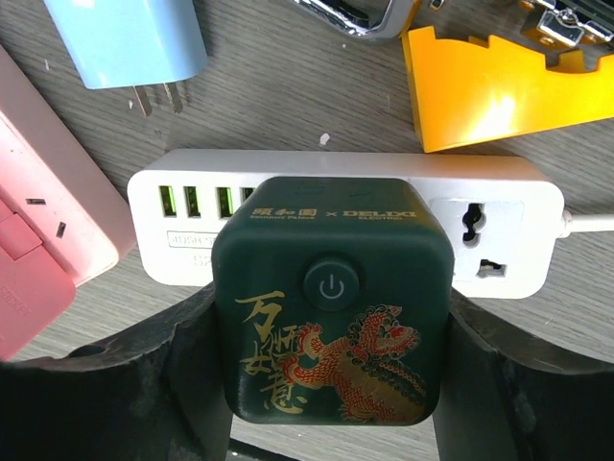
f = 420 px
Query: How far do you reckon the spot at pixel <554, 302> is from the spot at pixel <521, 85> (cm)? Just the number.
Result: 11.4
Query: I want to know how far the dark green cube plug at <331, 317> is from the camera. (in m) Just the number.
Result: 0.096
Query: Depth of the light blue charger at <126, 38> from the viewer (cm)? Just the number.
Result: 13.6
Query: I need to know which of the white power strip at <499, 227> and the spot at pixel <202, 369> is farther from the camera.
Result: white power strip at <499, 227>
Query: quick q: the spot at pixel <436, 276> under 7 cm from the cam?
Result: No
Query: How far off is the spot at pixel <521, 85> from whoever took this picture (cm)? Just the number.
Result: 12.3
